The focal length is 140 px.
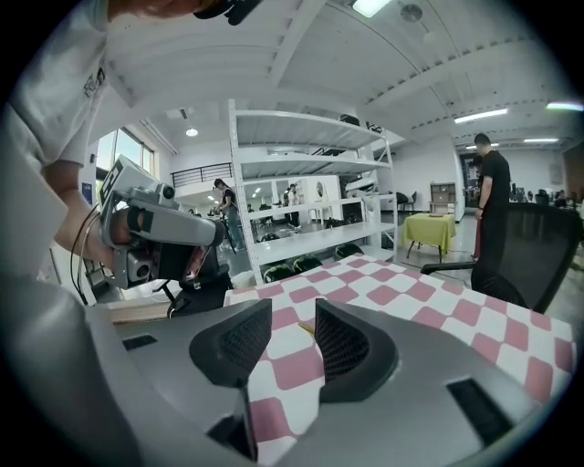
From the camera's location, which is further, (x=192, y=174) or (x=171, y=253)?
(x=192, y=174)

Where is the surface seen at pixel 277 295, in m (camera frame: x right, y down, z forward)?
(-0.046, 0.195, 0.412)

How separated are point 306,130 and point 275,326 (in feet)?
5.545

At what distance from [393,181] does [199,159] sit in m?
7.847

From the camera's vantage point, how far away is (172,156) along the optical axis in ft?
16.836

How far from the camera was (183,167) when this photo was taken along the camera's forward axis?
214.69 inches

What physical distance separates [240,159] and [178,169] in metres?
7.461

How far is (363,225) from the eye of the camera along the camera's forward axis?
1.864m

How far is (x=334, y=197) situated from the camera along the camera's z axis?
4403mm

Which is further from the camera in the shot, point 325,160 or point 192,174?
point 192,174

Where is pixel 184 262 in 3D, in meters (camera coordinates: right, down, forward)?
(-0.128, 0.034, 0.137)

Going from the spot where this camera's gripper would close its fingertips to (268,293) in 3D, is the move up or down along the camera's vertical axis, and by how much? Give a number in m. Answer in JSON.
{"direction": "down", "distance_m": 0.143}

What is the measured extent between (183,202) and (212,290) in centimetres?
752.8

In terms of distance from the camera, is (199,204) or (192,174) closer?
(192,174)

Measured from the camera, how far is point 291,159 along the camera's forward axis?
3.481 feet

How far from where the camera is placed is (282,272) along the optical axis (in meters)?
1.317

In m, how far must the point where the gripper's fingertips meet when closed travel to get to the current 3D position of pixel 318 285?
0.351

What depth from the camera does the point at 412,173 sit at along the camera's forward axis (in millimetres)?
3768

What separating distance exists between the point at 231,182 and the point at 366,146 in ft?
20.555

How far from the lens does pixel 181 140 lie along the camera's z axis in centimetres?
467.2

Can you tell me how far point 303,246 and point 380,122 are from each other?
3276 millimetres

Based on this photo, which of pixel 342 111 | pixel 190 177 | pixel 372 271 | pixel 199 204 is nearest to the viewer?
pixel 372 271

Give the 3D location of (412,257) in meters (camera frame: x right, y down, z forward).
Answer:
(1.963, 0.397, 1.817)

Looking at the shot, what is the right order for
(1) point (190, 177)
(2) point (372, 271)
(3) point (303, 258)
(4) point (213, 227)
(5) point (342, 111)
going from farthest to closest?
1. (1) point (190, 177)
2. (5) point (342, 111)
3. (3) point (303, 258)
4. (2) point (372, 271)
5. (4) point (213, 227)

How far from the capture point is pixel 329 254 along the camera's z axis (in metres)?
2.094

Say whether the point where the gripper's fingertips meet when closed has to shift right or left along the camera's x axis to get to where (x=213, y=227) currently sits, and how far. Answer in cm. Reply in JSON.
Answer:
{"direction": "left", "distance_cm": 6.4}

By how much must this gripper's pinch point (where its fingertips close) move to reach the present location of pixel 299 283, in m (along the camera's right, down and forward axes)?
(0.032, 0.120, 0.356)
